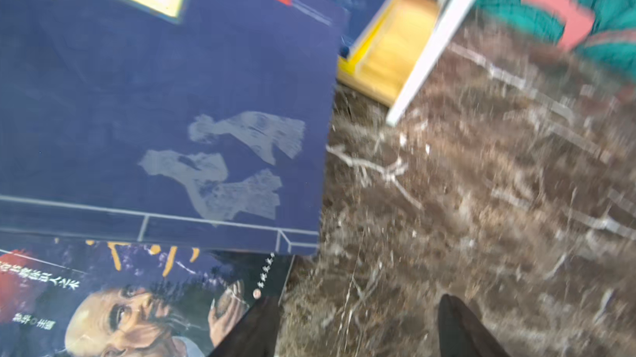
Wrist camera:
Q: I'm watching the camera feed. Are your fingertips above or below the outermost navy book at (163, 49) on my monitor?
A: below
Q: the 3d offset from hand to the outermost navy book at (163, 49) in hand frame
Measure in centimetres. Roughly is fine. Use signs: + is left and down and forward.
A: (+8, -8, +6)
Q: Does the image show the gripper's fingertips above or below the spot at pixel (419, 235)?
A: below
